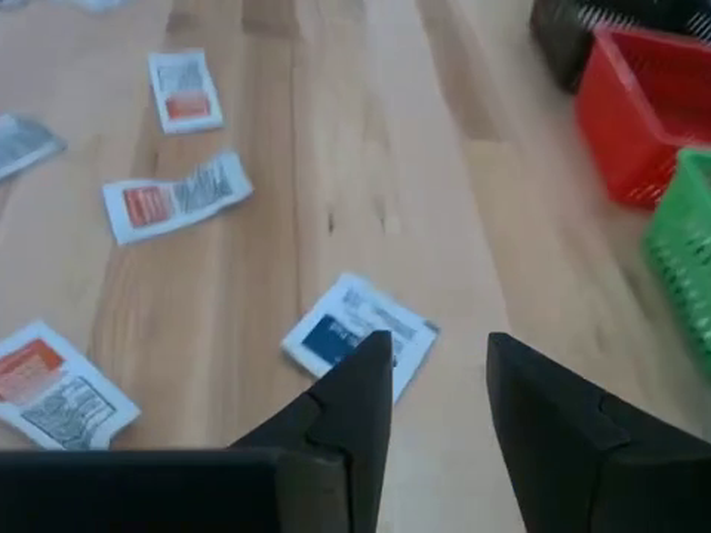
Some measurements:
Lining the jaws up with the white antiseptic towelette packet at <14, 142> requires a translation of 186 millimeters left and 33 millimeters up.
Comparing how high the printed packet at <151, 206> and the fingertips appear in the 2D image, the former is higher.
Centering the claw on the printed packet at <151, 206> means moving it 120 millimeters left and 6 millimeters up.
